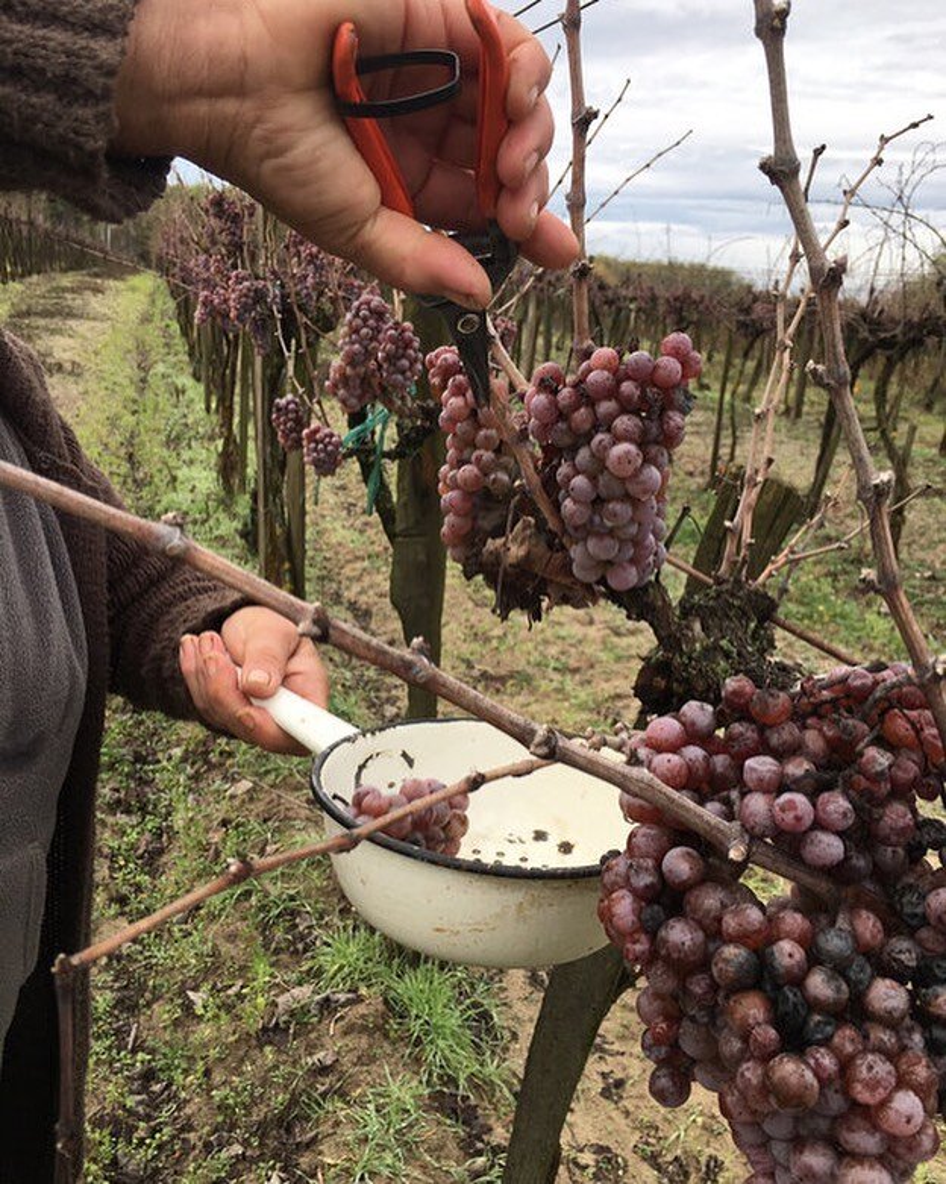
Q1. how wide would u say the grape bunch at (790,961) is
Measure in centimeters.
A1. 13.5

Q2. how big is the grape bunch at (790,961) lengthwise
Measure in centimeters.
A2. 19.5

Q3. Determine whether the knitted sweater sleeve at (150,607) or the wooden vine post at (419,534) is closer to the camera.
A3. knitted sweater sleeve

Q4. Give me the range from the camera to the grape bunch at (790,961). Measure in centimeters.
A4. 62.5

